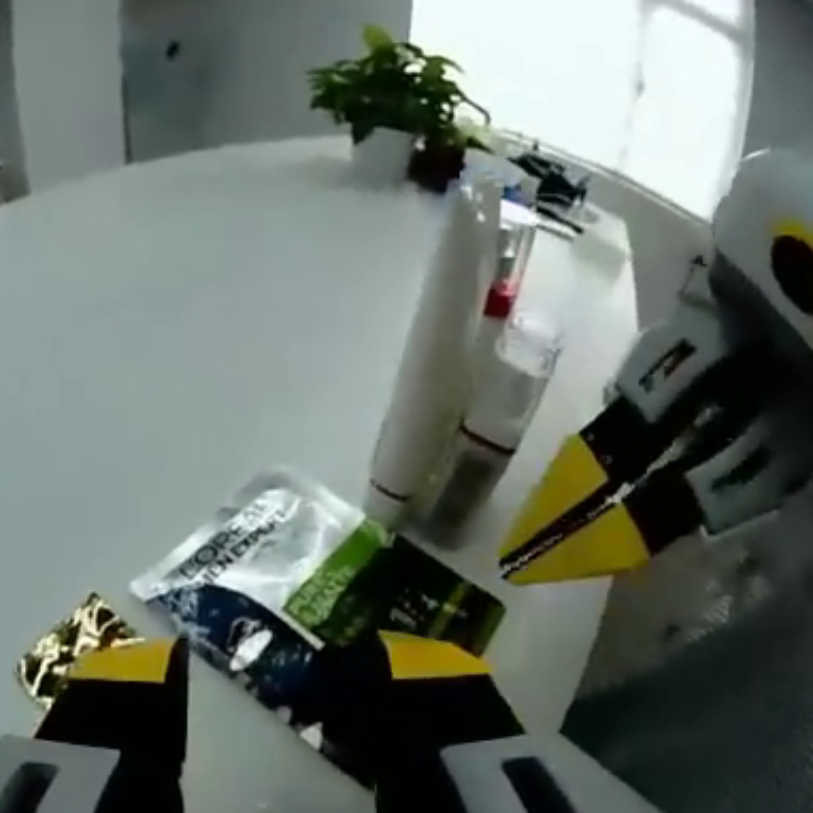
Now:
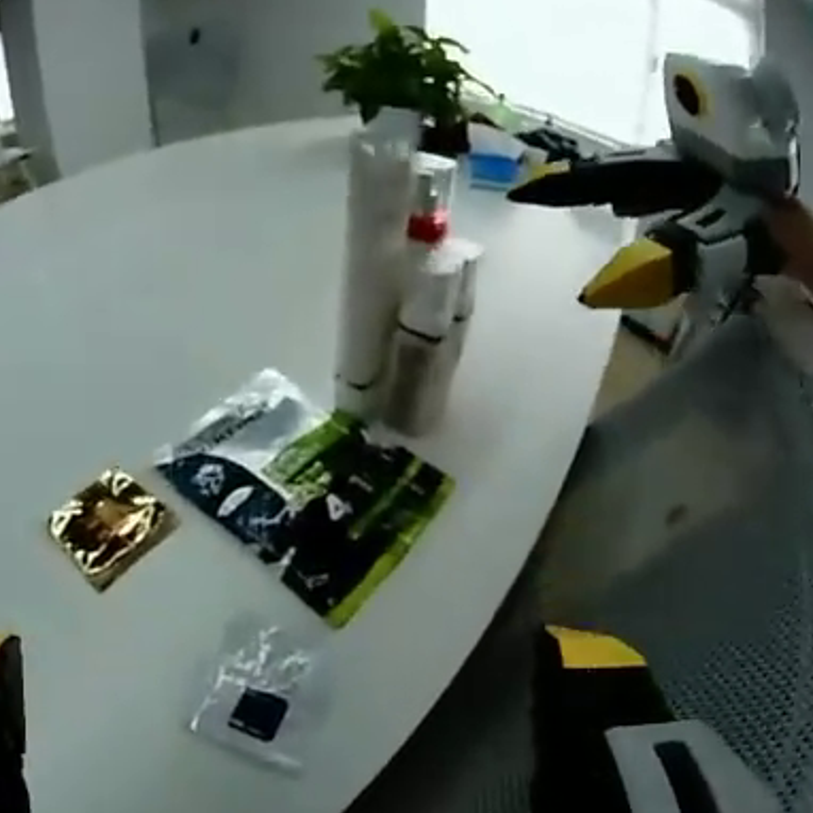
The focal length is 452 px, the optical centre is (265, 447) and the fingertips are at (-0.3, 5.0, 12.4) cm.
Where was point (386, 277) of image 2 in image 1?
[456, 373]
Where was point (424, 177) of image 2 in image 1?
[502, 234]
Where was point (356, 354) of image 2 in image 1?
[402, 462]
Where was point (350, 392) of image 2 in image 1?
[386, 501]
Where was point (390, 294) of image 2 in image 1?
[457, 390]
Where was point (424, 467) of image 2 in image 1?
[471, 590]
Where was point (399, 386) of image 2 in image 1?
[448, 497]
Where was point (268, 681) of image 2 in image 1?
out of view
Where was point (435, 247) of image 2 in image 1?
[508, 327]
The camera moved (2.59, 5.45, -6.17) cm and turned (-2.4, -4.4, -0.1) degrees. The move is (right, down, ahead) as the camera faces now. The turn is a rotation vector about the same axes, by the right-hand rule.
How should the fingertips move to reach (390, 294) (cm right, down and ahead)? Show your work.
Same point in image 1: (457, 390)
Lens distortion: small
Corrected for the turn = (457, 390) rotated by (2.4, 4.4, 0.1) degrees = (501, 369)
Shift in x = 501 − 390 = 111 px
Pixels from centre = 501 − 265 = 236 px
Depth = (focal length × move right − pixels from centre × move ahead) ÷ shift = (452 × 2.59 − 236 × (-6.17)) ÷ 111 = (1170.68 − (-1456.12)) ÷ 111 = 2626.8 ÷ 111 = 23.7 cm
Right of the camera ≈ 7.0 cm
Down from the camera ≈ -8.6 cm
Offset = (right, down, depth) − fingertips = (7.0, -8.6, 23.7) − (-0.3, 5.0, 12.4) = (7.3, -13.6, 11.3) cm
Would closing now pinch that exact spot? no
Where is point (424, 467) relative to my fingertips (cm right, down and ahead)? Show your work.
Same point in image 1: (471, 590)
Lens distortion: too large to triangulate
Estimated depth ≈ 26.8 cm
Right of the camera ≈ 9.9 cm
Down from the camera ≈ 1.2 cm
Offset = (right, down, depth) − fingertips = (9.9, 1.2, 26.8) − (-0.3, 5.0, 12.4) = (10.2, -3.8, 14.4) cm
Would closing now pinch that exact spot? no
